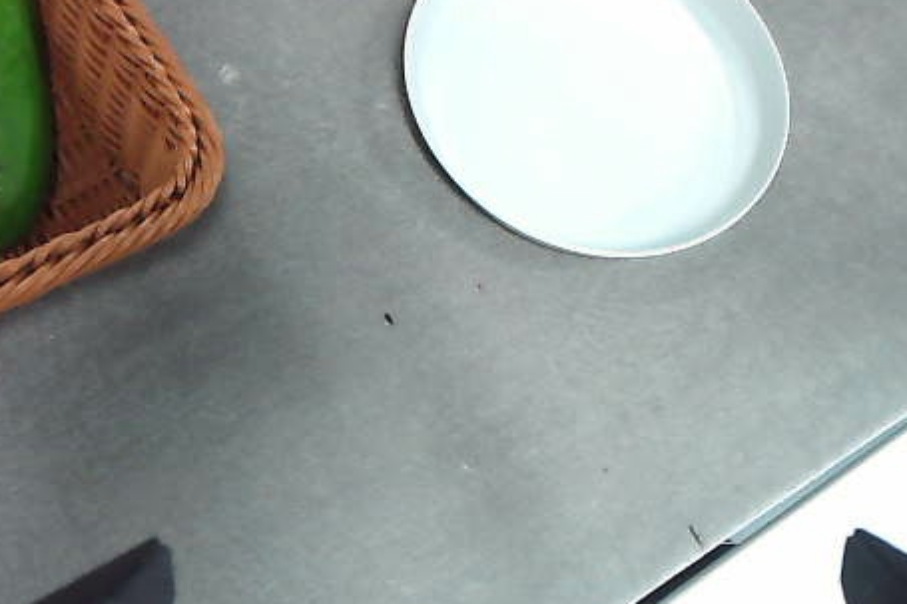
Along the gripper's pointing direction, the bright green pepper lies ahead of the fingertips by 10.2 inches.
The sideways correction needed to align the end effector with the bright green pepper is 7.8 inches to the left.
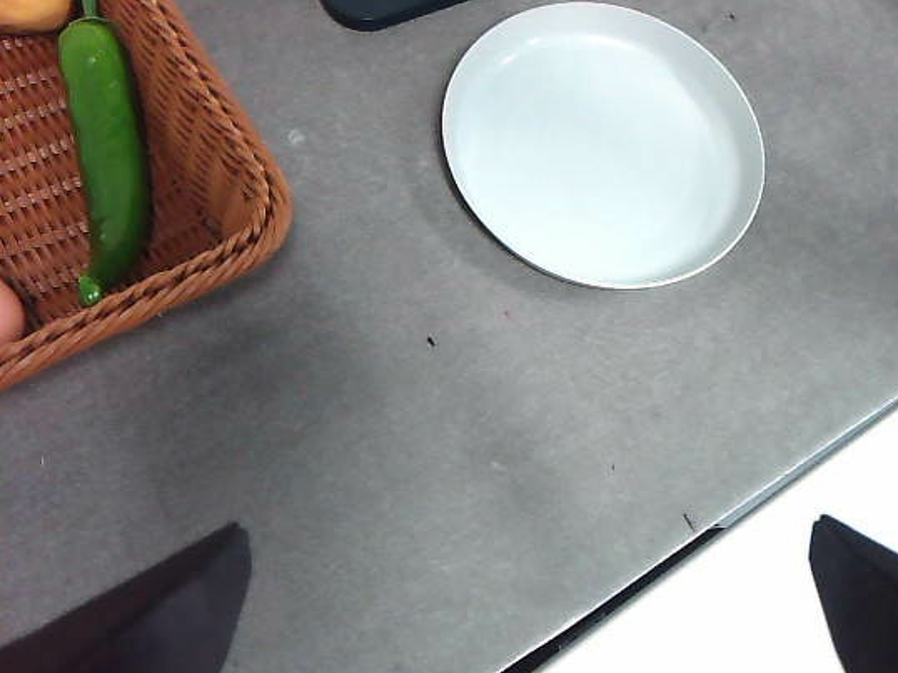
Along the gripper's pointing direction, the long green vegetable lies ahead of the fingertips by 10.4 inches.
The sideways correction needed to align the end effector with the long green vegetable is 7.8 inches to the left.
